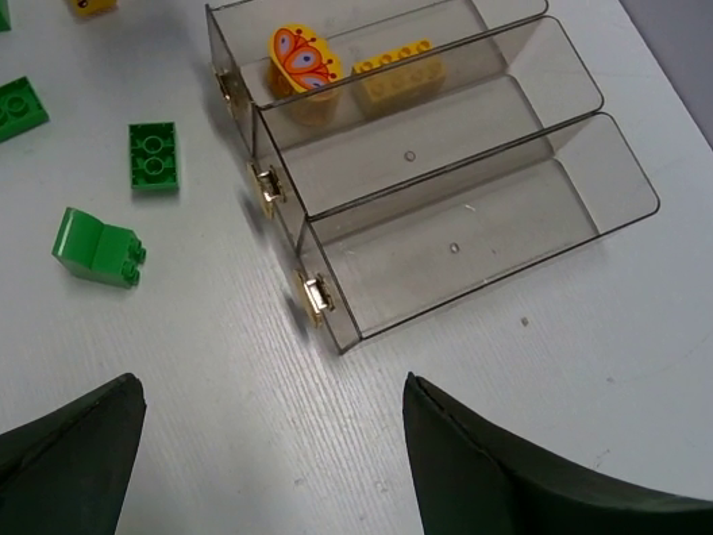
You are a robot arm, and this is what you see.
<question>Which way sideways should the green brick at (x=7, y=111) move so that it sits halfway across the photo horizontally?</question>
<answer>right</answer>
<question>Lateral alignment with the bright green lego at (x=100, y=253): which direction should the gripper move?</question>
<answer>left</answer>
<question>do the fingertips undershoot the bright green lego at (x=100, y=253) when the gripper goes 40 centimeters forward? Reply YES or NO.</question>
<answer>NO</answer>
